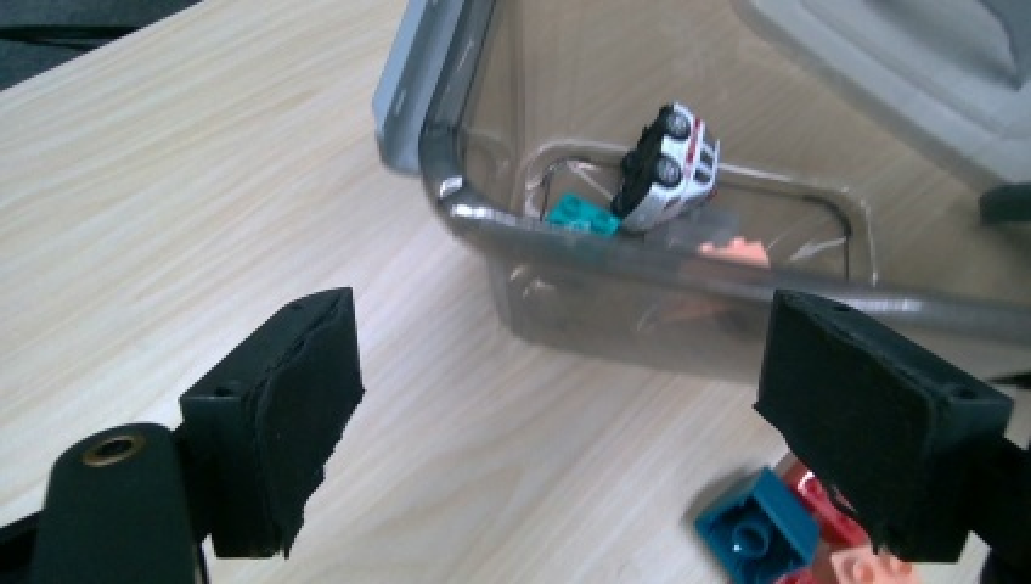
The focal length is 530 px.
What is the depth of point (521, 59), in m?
0.245
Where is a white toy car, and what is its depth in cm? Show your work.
Location: (672, 164)
Endpoints: (623, 224), (706, 129)
Span in the image = √((706 − 623)² + (224 − 129)²) = 126 px
Real span ≈ 6.4 cm
Depth = focal length × real span ÷ span in the image = 530 × 6.4 ÷ 126 = 26.9 cm
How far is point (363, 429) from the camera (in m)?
0.240
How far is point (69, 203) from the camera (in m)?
0.283
